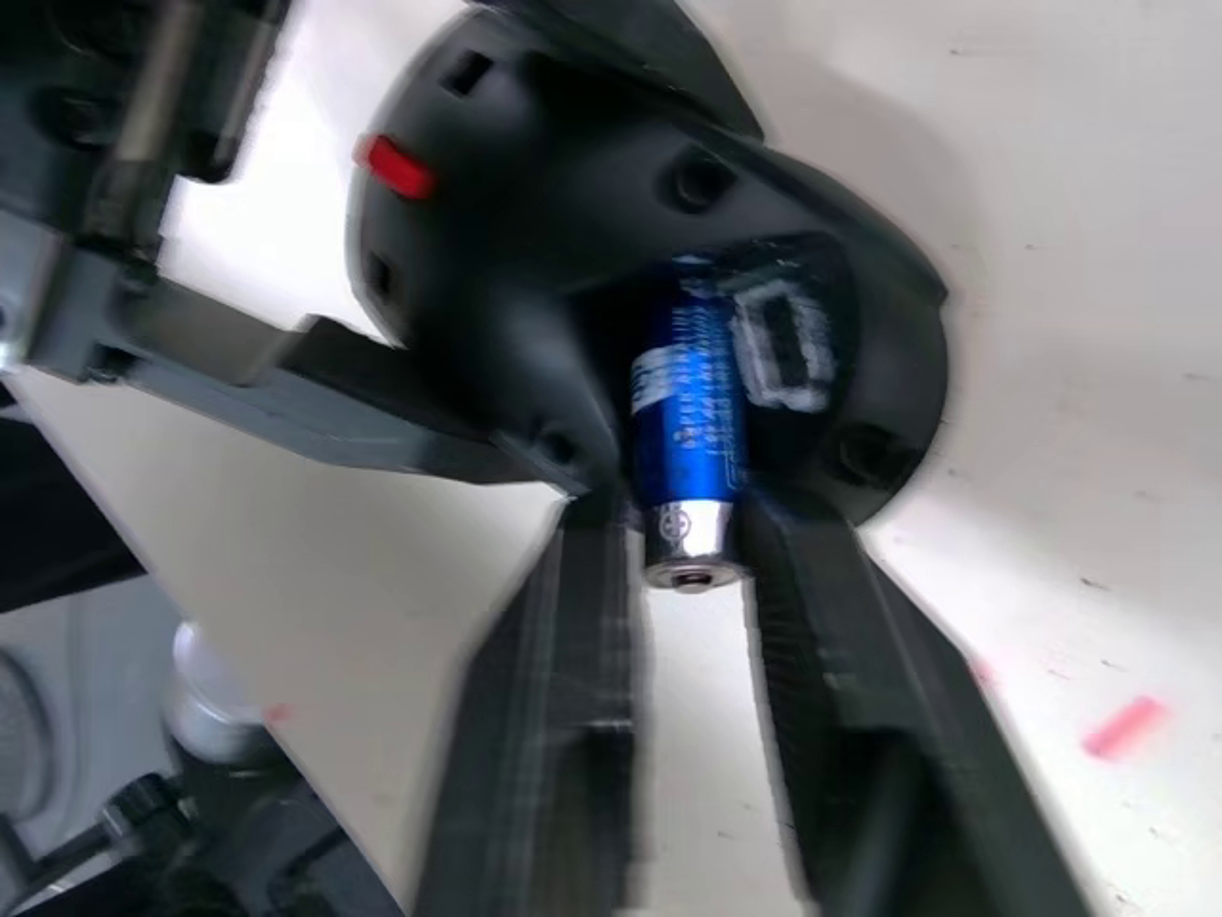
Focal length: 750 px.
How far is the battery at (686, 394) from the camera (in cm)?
9.7
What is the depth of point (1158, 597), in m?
0.097
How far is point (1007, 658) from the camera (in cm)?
10.6
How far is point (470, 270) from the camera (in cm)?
10.6
